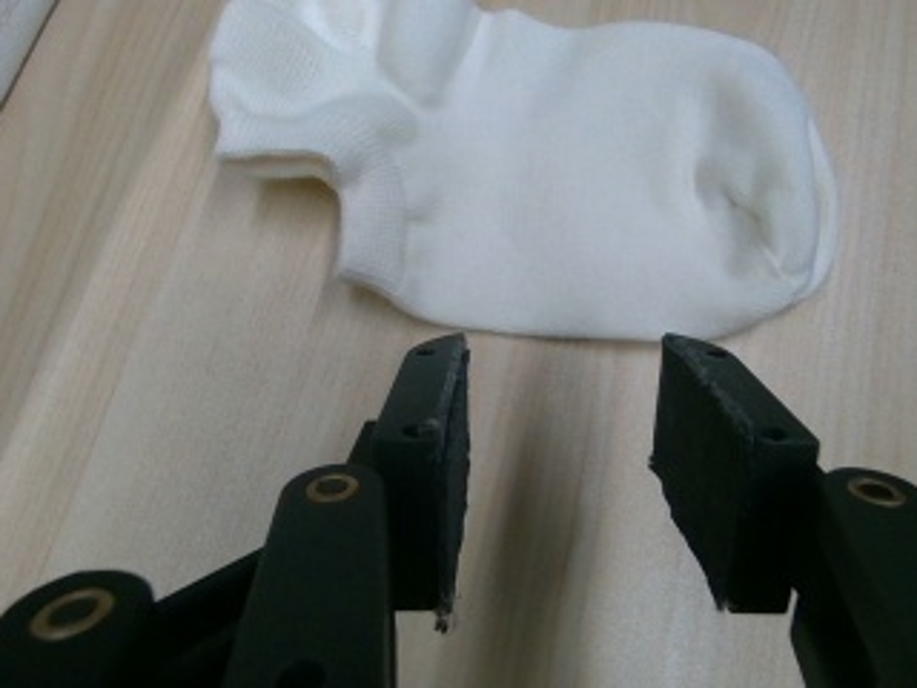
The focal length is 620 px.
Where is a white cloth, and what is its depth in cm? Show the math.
Pixel: (574, 173)
Opposite edges: (218, 139), (834, 201)
Size in the image = √((834 − 218)² + (201 − 139)²) = 619 px
Actual size ≈ 15.3 cm
Depth = focal length × actual size ÷ size in the image = 620 × 15.3 ÷ 619 = 15.3 cm
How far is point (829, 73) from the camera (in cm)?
16.7
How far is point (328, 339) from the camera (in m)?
0.141
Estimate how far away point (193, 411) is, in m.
0.136
